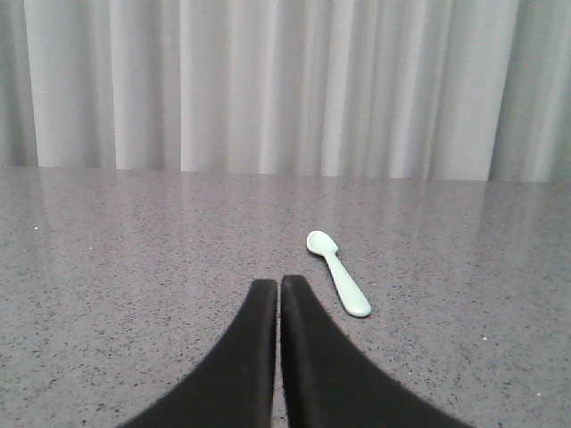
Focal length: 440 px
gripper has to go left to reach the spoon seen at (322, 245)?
No
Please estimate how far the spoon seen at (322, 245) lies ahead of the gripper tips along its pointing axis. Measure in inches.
12.8 inches
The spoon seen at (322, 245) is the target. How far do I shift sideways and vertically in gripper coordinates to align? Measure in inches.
Right 2.2 inches; down 6.1 inches
